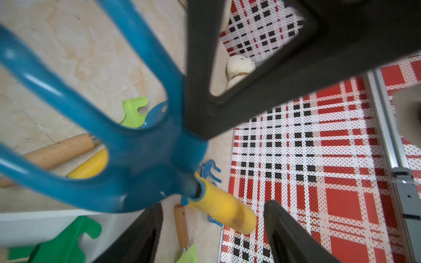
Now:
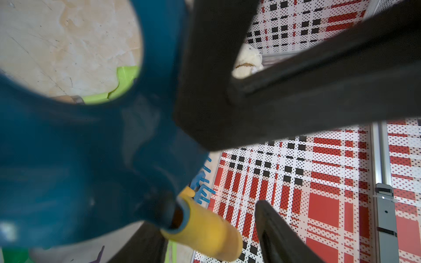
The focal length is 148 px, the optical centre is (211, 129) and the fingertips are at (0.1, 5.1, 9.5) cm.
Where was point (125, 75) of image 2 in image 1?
[131, 106]
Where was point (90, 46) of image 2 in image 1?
[99, 88]
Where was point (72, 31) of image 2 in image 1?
[83, 80]
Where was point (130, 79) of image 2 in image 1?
[134, 109]
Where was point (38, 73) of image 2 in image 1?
[60, 119]
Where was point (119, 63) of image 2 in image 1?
[124, 97]
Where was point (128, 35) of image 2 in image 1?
[129, 72]
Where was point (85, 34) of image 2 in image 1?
[94, 79]
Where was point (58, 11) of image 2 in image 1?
[72, 67]
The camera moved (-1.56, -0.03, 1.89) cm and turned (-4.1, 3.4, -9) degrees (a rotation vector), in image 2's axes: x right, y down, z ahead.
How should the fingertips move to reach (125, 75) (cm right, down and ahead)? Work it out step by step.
Match in image 1: (131, 106)
Lens distortion: small
Corrected for the turn = (131, 106) rotated by (4.1, -3.4, 9) degrees = (124, 80)
Parallax in y = 80 − 75 = 5 px, too small to triangulate
Depth ≈ 23.0 cm
Right of the camera ≈ -13.4 cm
Down from the camera ≈ -7.9 cm
Offset = (right, down, depth) − fingertips = (-13.4, -7.9, 23.0) − (0.1, 5.1, 9.5) = (-13.5, -13.0, 13.5) cm
Between the fingers? no
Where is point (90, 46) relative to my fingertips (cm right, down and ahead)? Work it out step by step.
Match in image 1: (99, 88)
Lens distortion: small
Corrected for the turn = (99, 88) rotated by (4.1, -3.4, 9) degrees = (91, 55)
Parallax in y = 55 − 46 = 9 px, too small to triangulate
Depth ≈ 19.3 cm
Right of the camera ≈ -15.9 cm
Down from the camera ≈ -10.2 cm
Offset = (right, down, depth) − fingertips = (-15.9, -10.2, 19.3) − (0.1, 5.1, 9.5) = (-16.0, -15.3, 9.8) cm
Between the fingers? no
